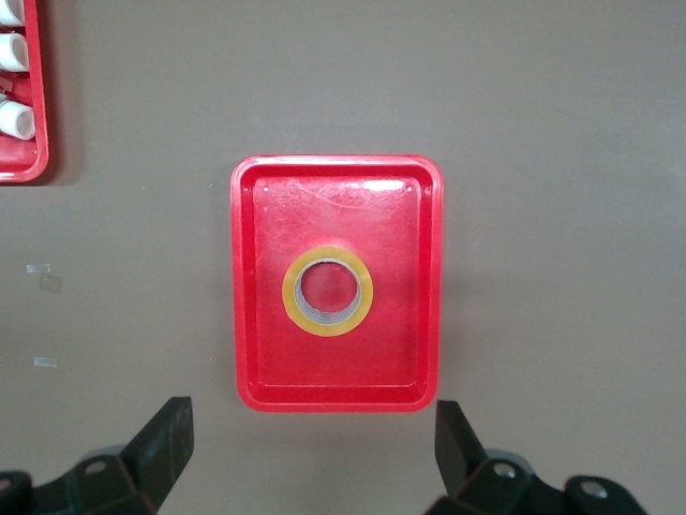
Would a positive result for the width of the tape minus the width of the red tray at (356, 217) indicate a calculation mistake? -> Yes
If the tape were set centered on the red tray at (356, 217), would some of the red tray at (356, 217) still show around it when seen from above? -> Yes
